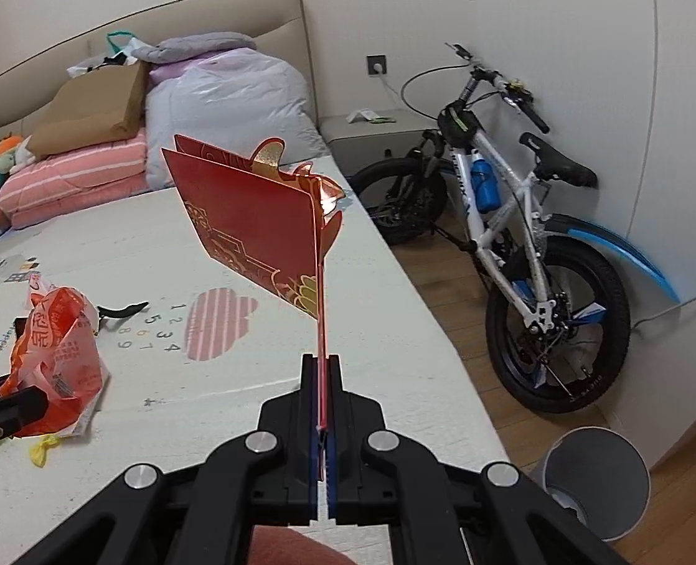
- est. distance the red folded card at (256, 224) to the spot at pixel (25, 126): 184 cm
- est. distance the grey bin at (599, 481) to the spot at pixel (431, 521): 79 cm
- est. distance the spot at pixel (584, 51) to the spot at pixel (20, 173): 167 cm
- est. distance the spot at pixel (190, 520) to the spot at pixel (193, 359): 45 cm
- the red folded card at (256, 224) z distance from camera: 16 cm
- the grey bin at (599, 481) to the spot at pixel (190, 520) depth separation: 51 cm
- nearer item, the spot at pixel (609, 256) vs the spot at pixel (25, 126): the spot at pixel (609, 256)
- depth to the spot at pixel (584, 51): 65 cm
